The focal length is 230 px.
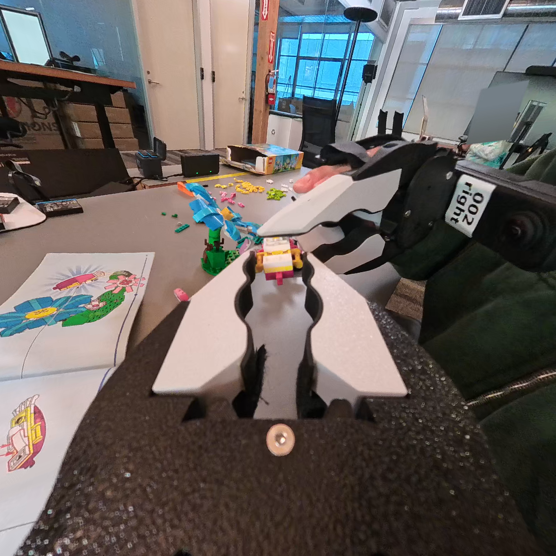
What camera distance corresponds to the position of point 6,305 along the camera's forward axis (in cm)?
23.8

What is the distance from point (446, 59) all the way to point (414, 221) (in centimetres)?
652.4

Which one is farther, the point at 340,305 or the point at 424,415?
the point at 340,305

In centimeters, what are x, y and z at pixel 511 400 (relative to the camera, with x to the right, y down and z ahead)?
(18.5, 9.8, 18.5)

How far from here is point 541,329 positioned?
0.554 ft

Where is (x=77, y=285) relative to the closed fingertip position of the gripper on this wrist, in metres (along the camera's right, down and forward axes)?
(-0.238, 0.024, 0.124)

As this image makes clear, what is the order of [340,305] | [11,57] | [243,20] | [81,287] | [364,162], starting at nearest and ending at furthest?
[340,305] → [364,162] → [81,287] → [11,57] → [243,20]

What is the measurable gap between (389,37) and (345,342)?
6712 millimetres

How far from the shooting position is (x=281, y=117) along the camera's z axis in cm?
422.3

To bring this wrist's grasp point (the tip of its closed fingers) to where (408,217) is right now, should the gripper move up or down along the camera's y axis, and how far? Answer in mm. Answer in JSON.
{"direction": "up", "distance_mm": 31}

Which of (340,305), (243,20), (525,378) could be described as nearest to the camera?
(340,305)

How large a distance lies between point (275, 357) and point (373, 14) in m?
4.269

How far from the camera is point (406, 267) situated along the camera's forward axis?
303 millimetres

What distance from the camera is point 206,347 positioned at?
74 millimetres

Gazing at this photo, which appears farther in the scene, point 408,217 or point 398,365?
point 408,217

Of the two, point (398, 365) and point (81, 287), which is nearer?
point (398, 365)

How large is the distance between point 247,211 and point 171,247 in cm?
21.9

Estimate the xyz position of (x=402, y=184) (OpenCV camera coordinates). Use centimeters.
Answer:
(9.0, -6.7, 16.9)

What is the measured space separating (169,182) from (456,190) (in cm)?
64.2

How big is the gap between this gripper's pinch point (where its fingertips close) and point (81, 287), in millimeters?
262

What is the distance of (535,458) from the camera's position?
0.143 metres

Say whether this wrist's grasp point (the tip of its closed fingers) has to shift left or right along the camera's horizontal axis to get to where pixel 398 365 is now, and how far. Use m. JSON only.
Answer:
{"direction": "right", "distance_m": 0.036}

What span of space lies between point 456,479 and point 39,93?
1951mm

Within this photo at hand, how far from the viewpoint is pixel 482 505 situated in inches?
1.74

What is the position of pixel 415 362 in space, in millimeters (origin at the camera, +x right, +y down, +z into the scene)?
(41, 26, 70)

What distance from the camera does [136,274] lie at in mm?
308

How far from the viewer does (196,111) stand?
12.460ft
